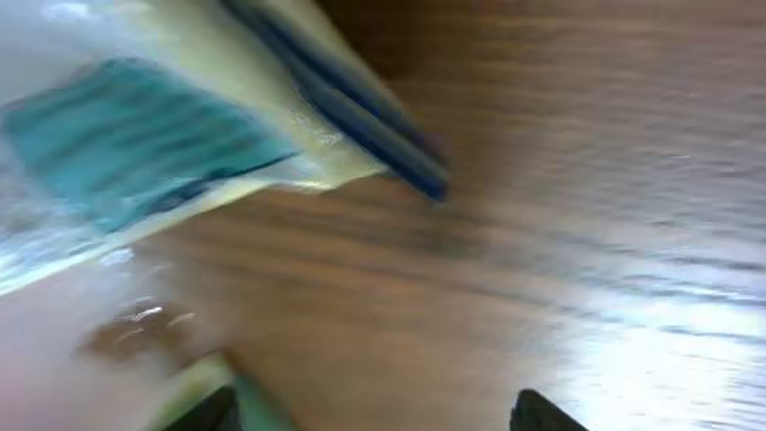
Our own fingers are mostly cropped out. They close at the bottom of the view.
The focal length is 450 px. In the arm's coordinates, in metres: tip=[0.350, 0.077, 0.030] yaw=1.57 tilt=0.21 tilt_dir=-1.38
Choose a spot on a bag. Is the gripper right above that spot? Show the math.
Bag: at (117, 153)
Going straight down, the gripper lands at: (404, 307)
Gap right in the picture ≈ -0.055 m
Gap up in the picture ≈ 0.050 m
Picture right, in the arm's axes = (cos(yaw), sin(yaw)) = (cos(1.57), sin(1.57)) = (0.001, 1.000)
Picture up, in the arm's axes = (-sin(yaw), cos(yaw)) = (-1.000, 0.001)
Move = gap right · picture right + gap up · picture up = -0.055 · (0.001, 1.000) + 0.050 · (-1.000, 0.001) = (-0.050, -0.055) m
Target = tip + move = (0.350, 0.077) + (-0.050, -0.055) = (0.300, 0.022) m
Length of the move = √((-0.050)² + (-0.055)²) = 0.074 m
Lined up (within 0.02 m)? 0.074 ≥ 0.02, so no
